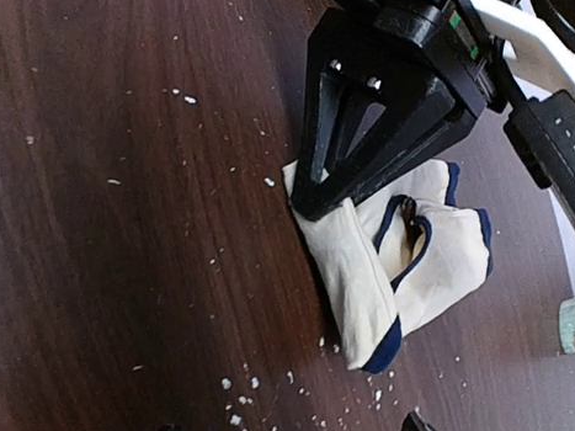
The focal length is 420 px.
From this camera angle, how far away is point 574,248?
0.54 metres

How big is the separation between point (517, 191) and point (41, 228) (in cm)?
46.7

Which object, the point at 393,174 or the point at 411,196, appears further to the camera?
the point at 411,196

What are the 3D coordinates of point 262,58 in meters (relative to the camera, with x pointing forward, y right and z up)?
(0.205, -0.013, 0.081)

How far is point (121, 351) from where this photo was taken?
0.12 m

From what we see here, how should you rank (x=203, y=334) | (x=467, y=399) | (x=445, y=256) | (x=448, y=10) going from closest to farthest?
1. (x=448, y=10)
2. (x=203, y=334)
3. (x=445, y=256)
4. (x=467, y=399)

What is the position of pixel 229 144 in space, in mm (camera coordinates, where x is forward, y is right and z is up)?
(177, -25, 30)

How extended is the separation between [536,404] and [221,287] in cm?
38.2

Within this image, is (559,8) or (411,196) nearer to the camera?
(559,8)

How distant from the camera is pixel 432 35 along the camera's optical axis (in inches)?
4.51

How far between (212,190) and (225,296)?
42mm

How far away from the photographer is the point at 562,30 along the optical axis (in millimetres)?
166

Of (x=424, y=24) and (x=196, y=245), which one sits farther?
(x=196, y=245)

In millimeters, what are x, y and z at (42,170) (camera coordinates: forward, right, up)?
(122, -81, 15)

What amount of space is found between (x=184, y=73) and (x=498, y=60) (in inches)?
5.05

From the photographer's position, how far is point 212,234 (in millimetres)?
160

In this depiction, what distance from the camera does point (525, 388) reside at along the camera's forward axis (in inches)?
13.14

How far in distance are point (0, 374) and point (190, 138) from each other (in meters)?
0.11

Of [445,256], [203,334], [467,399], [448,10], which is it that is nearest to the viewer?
[448,10]

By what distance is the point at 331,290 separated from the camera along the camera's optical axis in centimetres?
17.1

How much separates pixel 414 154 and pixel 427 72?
0.04 meters

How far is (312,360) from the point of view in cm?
17.6

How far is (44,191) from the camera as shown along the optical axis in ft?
0.40
